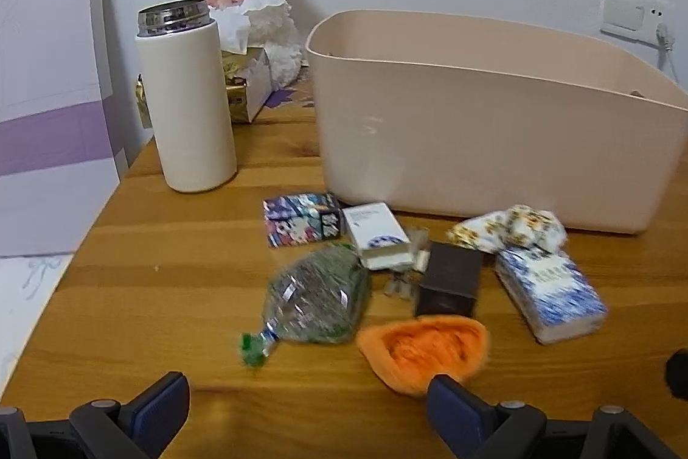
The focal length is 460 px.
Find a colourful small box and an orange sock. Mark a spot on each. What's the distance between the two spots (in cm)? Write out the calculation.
Colourful small box: pixel (303, 217), depth ≈ 29.0 cm
Orange sock: pixel (425, 352), depth ≈ 20.9 cm
Difference in the image plane ≈ 9.4 cm
Depth difference = 29.0 - 20.9 = 8.1 cm
Distance = sqrt(difference in the image plane^2 + depth difference^2) = sqrt(9.4^2 + 8.1^2) = 12.4 cm
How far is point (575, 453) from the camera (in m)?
0.083
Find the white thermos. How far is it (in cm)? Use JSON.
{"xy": [188, 98], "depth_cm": 30.5}
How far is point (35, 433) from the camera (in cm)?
8.1
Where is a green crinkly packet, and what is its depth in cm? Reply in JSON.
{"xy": [319, 293], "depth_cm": 23.8}
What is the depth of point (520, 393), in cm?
20.4
